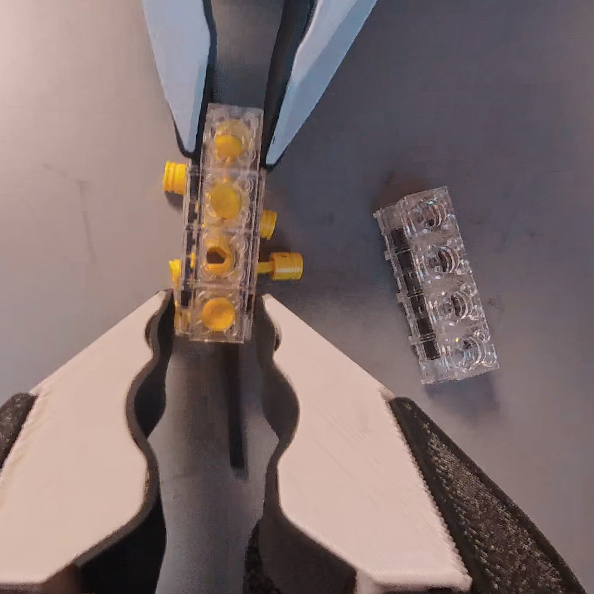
Estimate the distance from the camera to the spot at (402, 150). Report lengths in cm. Roughly is fine. Use a full sentence.
Answer:
Along the camera's viewing axis, the spot at (402, 150) is 20 cm out.
The spot at (396, 294) is how far from the camera? Report lengths in cm. Roughly is fine. Use a full sentence.
Answer:
The camera sees the spot at (396, 294) at a depth of 19 cm.
Depth of the spot at (100, 212) from the viewer? Report lengths in cm. Roughly is fine. Use a full sentence.
Answer:
From the lens, the spot at (100, 212) is about 16 cm away.
Determine whether the spot at (128, 536) or the spot at (495, 383) is closer to the camera. Use a full sentence.
Answer:
Of the two, the spot at (128, 536) and the spot at (495, 383), the one nearest the camera is the spot at (128, 536).
